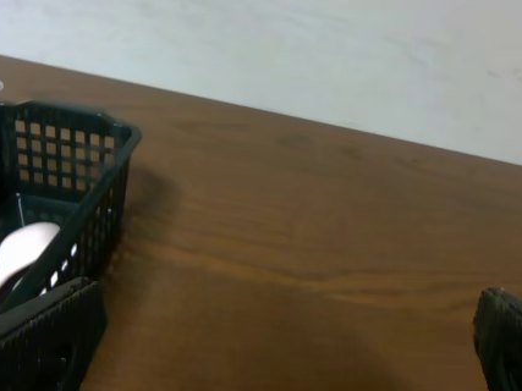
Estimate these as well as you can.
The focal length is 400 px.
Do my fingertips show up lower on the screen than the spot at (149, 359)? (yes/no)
No.

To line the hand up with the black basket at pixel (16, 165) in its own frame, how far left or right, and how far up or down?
22.9 centimetres to the left; 6.4 centimetres down.

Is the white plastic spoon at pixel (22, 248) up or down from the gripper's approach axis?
Down.

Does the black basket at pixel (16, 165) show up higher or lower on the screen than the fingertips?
Higher.

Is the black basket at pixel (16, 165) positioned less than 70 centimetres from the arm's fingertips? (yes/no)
Yes.

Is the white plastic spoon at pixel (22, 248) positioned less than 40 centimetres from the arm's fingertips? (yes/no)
Yes.

